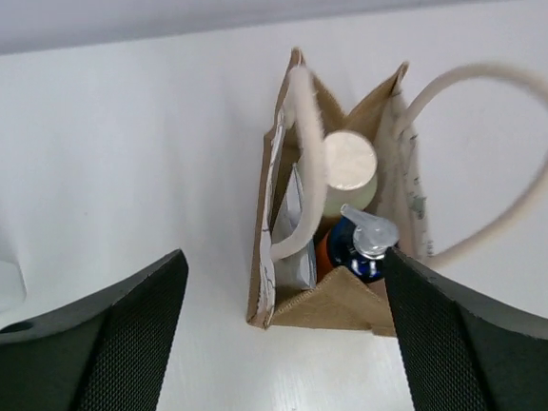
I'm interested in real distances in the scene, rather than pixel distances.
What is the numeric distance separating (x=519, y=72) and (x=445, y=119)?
139 mm

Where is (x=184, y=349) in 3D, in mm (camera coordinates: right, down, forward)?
(-92, 147, 379)

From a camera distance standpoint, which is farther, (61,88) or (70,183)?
(61,88)

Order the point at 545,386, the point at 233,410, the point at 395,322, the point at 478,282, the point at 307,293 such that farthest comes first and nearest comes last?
the point at 478,282, the point at 233,410, the point at 307,293, the point at 395,322, the point at 545,386

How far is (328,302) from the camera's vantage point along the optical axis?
30.6 cm

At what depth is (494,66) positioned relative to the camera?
49.7cm

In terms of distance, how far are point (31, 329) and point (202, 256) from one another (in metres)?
0.34

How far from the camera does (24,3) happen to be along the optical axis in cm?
42.8

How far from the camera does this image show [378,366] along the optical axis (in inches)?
14.94

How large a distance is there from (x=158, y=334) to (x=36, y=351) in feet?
0.18

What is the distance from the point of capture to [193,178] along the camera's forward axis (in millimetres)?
433

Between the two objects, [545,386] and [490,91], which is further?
[490,91]

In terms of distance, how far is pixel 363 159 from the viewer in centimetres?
27.8

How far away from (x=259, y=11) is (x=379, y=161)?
29.2cm

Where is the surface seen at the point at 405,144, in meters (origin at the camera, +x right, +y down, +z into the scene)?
(0.107, -0.050, 0.297)

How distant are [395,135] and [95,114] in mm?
350

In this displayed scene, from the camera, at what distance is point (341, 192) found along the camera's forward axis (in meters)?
0.28

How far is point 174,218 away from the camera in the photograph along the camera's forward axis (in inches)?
16.48

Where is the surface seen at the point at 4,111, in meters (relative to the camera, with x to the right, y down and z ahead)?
(-0.318, -0.111, 0.450)

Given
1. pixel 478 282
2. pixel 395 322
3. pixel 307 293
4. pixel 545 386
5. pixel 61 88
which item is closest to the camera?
pixel 545 386

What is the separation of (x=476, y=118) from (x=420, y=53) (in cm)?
11.6

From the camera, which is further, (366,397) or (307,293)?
(366,397)

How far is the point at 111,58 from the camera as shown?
47.7 cm
